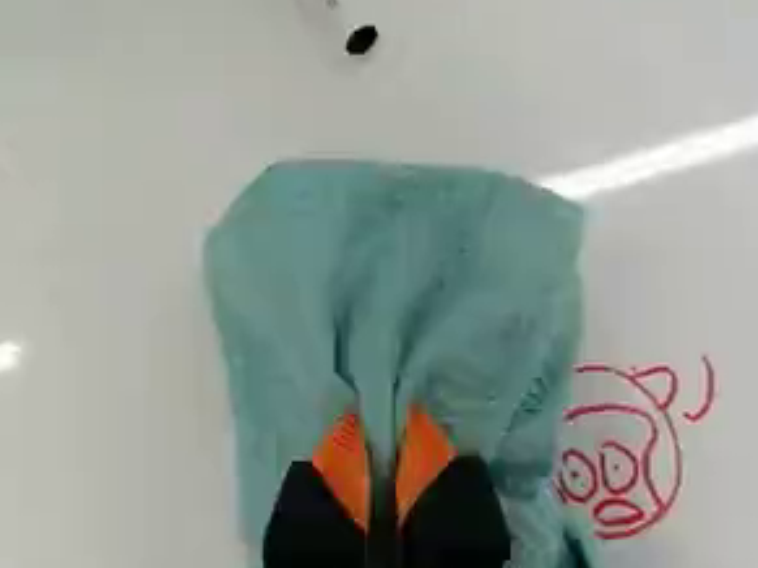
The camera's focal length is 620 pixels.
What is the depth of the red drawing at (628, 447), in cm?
23.7
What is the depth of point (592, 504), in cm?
23.1
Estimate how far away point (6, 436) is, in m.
0.247
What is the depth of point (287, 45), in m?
0.292
